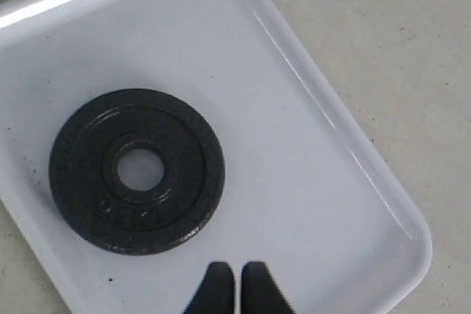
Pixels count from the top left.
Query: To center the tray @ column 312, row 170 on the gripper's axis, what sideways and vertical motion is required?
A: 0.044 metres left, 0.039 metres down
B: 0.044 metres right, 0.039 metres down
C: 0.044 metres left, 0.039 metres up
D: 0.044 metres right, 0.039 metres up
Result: B
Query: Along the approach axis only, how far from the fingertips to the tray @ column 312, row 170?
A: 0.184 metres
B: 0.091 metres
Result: A
